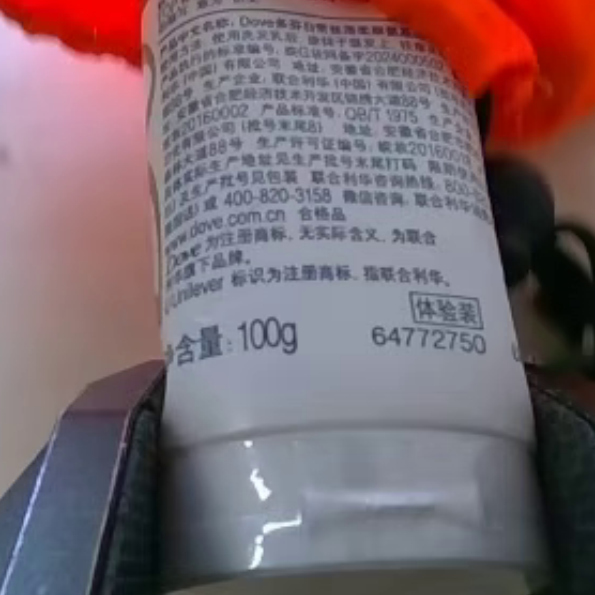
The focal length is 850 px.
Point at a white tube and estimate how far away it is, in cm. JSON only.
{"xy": [352, 429], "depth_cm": 7.6}
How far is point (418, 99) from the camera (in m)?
0.097
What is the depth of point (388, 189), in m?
0.089
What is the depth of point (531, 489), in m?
0.080
